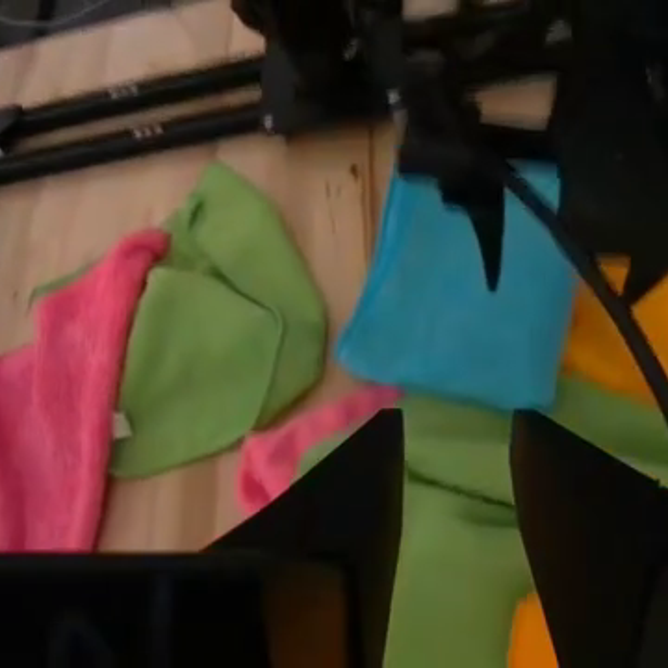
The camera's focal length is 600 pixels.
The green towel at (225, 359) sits 0.423 m from the camera.
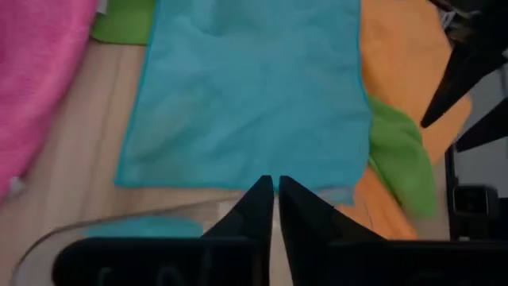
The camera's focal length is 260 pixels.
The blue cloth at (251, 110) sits 0.274 m from the camera.
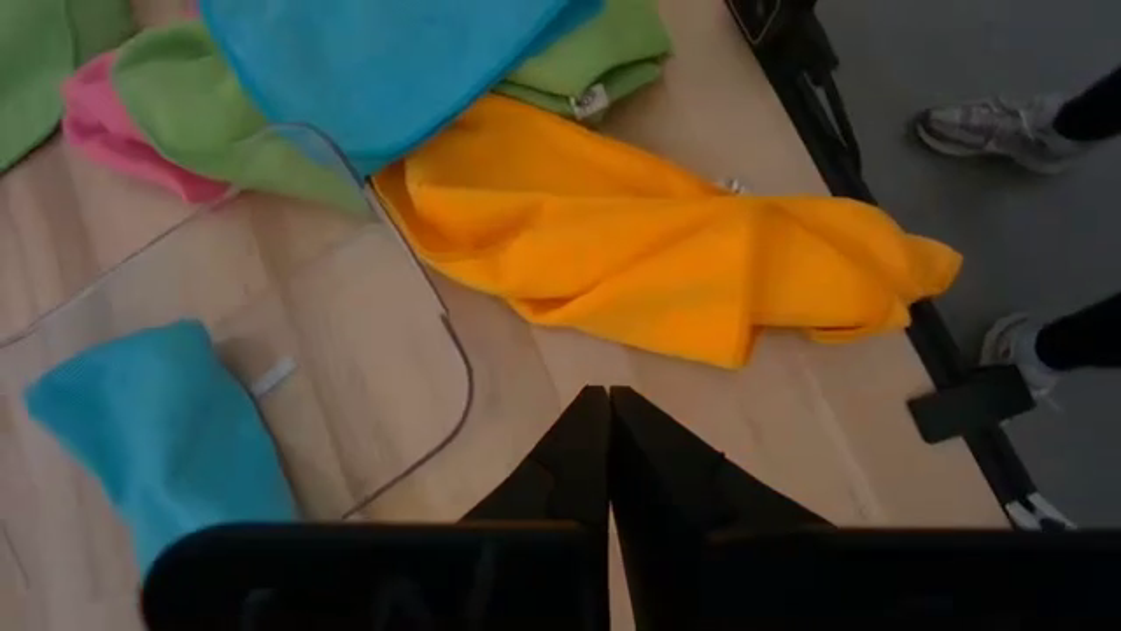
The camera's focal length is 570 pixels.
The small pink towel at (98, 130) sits 0.353 m from the camera.
